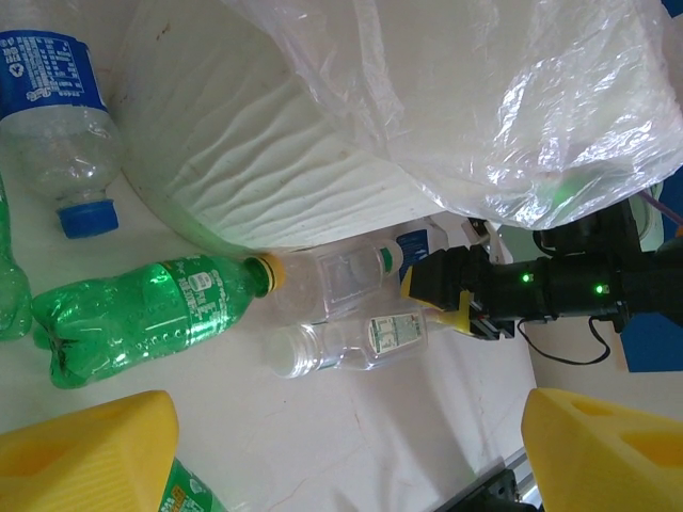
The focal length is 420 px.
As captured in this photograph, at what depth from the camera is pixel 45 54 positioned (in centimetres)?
22.9

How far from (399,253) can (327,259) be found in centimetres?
13.2

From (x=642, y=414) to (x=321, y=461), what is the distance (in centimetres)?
33.4

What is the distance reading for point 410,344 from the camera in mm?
396

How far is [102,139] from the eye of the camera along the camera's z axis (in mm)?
250

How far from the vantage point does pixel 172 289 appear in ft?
0.817

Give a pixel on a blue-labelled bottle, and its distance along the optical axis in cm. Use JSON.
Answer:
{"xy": [51, 84], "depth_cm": 23.0}

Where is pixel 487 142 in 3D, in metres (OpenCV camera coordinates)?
(0.049, -0.038, 0.141)

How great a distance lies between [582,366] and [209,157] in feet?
2.349

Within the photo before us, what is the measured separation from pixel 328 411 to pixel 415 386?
0.135 m

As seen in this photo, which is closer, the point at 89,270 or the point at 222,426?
the point at 89,270

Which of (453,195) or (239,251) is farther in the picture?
(239,251)

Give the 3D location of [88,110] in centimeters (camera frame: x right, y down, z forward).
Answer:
(-14.8, -8.5, 24.2)

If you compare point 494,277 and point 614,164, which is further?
point 494,277

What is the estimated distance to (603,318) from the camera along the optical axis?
1.140ft

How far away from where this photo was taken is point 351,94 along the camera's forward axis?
14.3cm

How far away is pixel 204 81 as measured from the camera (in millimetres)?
202

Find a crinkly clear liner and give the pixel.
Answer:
[480,95]

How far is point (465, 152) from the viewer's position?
14.7cm
